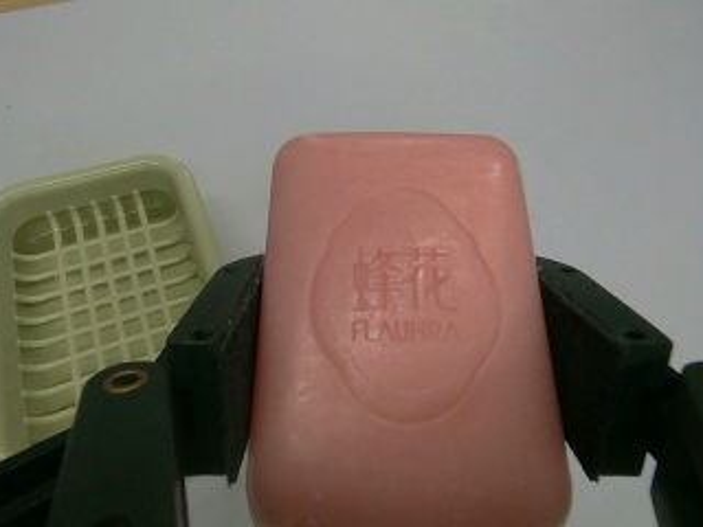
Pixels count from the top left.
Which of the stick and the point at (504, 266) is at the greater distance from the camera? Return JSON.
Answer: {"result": null}
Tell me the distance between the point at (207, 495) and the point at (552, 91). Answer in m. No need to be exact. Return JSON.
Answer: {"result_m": 0.29}
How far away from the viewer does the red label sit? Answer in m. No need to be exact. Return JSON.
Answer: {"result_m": null}
